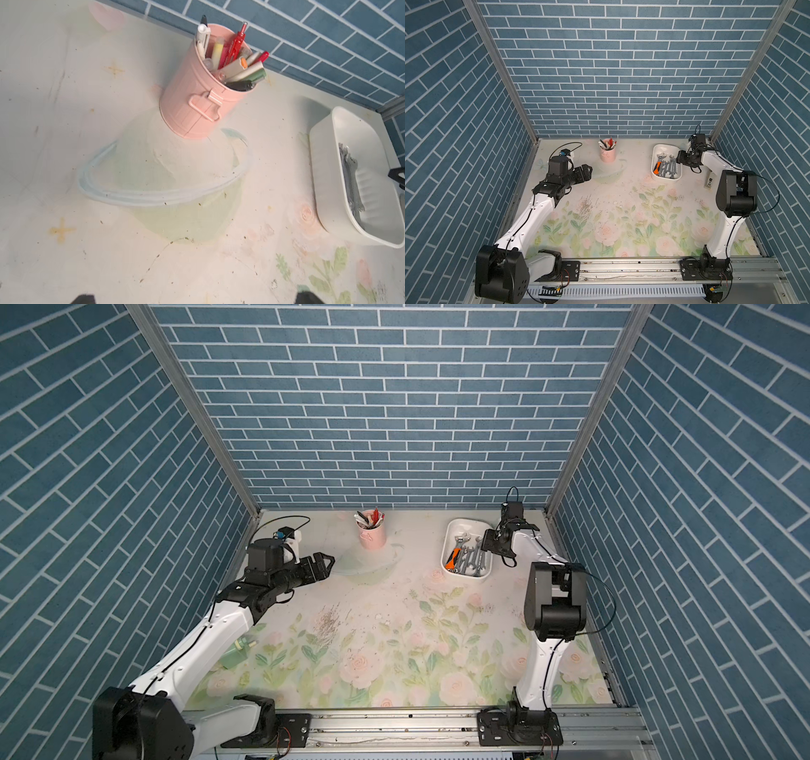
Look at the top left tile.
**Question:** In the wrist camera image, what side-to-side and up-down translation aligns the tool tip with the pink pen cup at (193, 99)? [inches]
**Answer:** Left by 0.1 inches; up by 0.6 inches.

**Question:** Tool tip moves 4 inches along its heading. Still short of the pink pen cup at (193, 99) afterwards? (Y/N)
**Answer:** Y.

